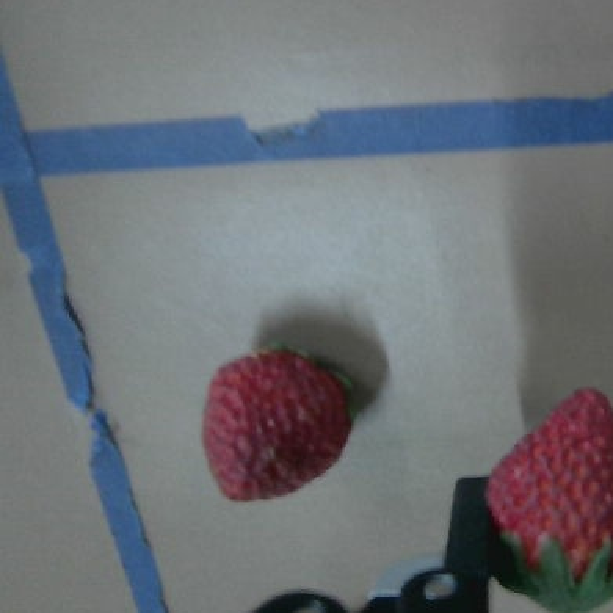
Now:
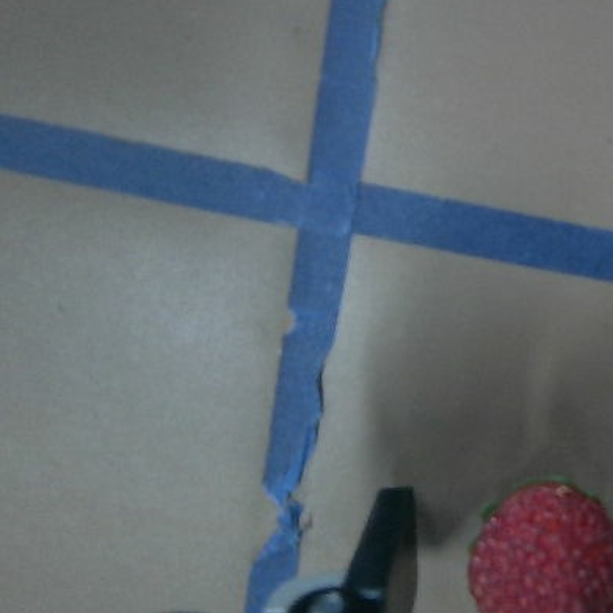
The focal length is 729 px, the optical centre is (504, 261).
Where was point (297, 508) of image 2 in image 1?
[101, 414]
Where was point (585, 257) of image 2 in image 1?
[222, 146]
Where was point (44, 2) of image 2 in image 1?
out of view
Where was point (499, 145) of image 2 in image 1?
[110, 67]
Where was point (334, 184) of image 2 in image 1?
[6, 139]
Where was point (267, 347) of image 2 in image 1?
[20, 287]
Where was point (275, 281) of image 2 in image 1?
[1, 232]
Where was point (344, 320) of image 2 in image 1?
[64, 251]
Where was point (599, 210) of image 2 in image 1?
[215, 101]
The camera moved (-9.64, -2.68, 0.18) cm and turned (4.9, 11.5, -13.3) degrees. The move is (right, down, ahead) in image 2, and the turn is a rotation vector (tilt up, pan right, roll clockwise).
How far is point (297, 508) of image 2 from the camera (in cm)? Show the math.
Match in image 1: (101, 414)
Lens distortion: small
Corrected for the turn = (101, 414) rotated by (-4.9, -11.5, 13.3) degrees = (-165, 376)
Shift in x = -165 - 297 = -462 px
Pixels from centre = -165 - 504 = -669 px
Depth = (focal length · move right - pixels from centre · move ahead) / shift = (729 · (-9.64) - (-669) · 0.18) / (-462) = (-7027.56 - (-120.42)) / (-462) = -6907.14 / (-462) = 15.0 cm
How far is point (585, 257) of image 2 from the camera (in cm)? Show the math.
Match in image 1: (222, 146)
Lens distortion: small
Corrected for the turn = (222, 146) rotated by (-4.9, -11.5, 13.3) degrees = (75, 116)
Shift in x = 75 - 585 = -510 px
Pixels from centre = 75 - 504 = -429 px
Depth = (focal length · move right - pixels from centre · move ahead) / shift = (729 · (-9.64) - (-429) · 0.18) / (-510) = (-7027.56 - (-77.22)) / (-510) = -6950.34 / (-510) = 13.6 cm
